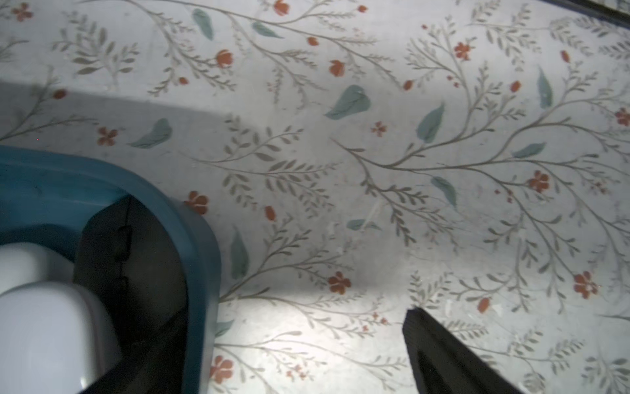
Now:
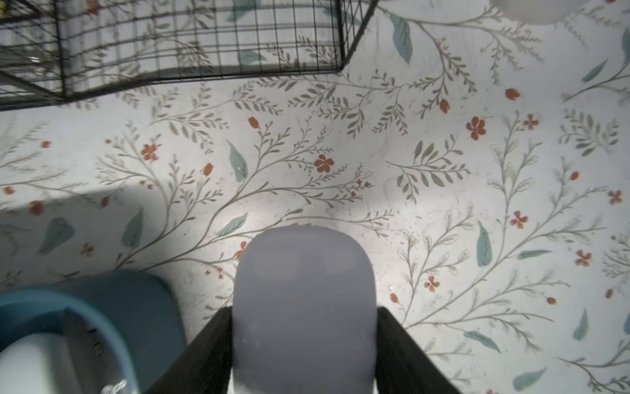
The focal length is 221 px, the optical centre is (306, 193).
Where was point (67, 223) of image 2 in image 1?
[363, 93]
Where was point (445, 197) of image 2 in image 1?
out of view
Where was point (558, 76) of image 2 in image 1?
out of view
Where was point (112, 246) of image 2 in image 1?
[404, 132]
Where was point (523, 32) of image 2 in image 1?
out of view
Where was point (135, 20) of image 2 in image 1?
out of view
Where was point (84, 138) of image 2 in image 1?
[398, 17]
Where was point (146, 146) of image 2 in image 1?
[456, 45]
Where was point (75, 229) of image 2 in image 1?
[370, 103]
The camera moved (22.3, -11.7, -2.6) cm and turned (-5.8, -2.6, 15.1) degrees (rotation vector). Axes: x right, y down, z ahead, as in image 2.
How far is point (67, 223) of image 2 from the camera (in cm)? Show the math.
Same point in image 1: (363, 93)
Lens distortion: small, but non-square pixels can throw off triangulation
Depth: about 18.0 cm
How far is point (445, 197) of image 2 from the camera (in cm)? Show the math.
Same point in image 1: out of view, so can't triangulate
Depth: about 18.7 cm
